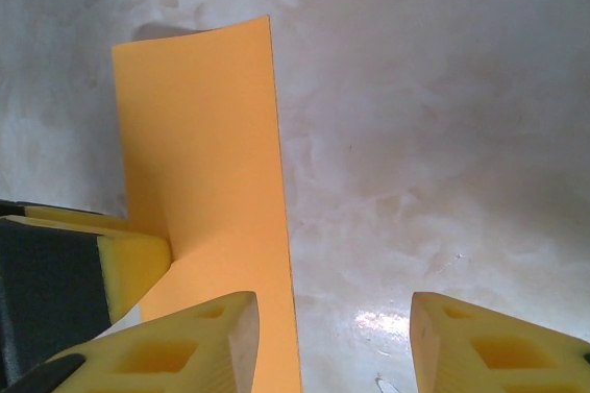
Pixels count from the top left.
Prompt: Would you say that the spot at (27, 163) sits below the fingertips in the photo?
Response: No.

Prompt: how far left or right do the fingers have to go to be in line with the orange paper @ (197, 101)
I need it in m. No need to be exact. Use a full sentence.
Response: To be in line with the orange paper @ (197, 101), the fingertips should slide 0.06 meters to the left.

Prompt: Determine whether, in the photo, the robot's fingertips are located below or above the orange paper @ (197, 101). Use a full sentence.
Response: In the photo, the robot's fingertips are below the orange paper @ (197, 101).

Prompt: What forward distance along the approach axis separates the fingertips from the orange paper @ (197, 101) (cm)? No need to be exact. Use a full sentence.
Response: The approach-axis offset between the TCP and the orange paper @ (197, 101) is 11 centimeters.

